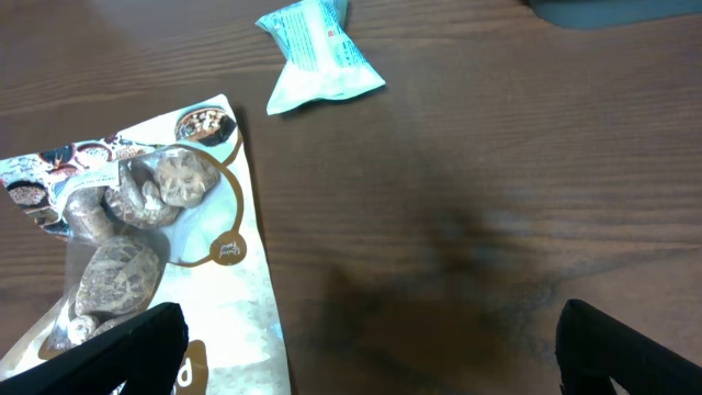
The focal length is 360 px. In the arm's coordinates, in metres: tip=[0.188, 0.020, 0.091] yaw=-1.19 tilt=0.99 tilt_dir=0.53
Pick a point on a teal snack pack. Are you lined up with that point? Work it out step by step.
Teal snack pack: at (327, 72)
Spot straight below the gripper: (394, 361)
Offset right in the picture ≈ -0.036 m
Offset up in the picture ≈ 0.187 m
Picture right, in the arm's axes = (cos(yaw), sin(yaw)) = (cos(-1.19), sin(-1.19)) = (0.372, -0.928)
Picture up, in the arm's axes = (-sin(yaw), cos(yaw)) = (0.928, 0.372)
Move = offset right · picture right + offset up · picture up = -0.036 · (0.372, -0.928) + 0.187 · (0.928, 0.372) = (0.160, 0.103) m
New position = tip + move = (0.188, 0.020) + (0.160, 0.103) = (0.348, 0.123) m
Distance to move = √(0.160² + 0.103²) = 0.190 m
Lined up (within 0.02 m)? 0.190 ≥ 0.02, so no
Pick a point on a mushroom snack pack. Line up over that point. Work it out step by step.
Mushroom snack pack: at (139, 193)
Spot straight below the gripper: (394, 361)
Offset right in the picture ≈ -0.155 m
Offset up in the picture ≈ 0.095 m
Picture right, in the arm's axes = (cos(yaw), sin(yaw)) = (cos(-1.19), sin(-1.19)) = (0.372, -0.928)
Picture up, in the arm's axes = (-sin(yaw), cos(yaw)) = (0.928, 0.372)
Move = offset right · picture right + offset up · picture up = -0.155 · (0.372, -0.928) + 0.095 · (0.928, 0.372) = (0.031, 0.179) m
New position = tip + move = (0.188, 0.020) + (0.031, 0.179) = (0.219, 0.199) m
Distance to move = √(0.031² + 0.179²) = 0.182 m
Lined up already (within 0.02 m)? 0.182 ≥ 0.02, so no
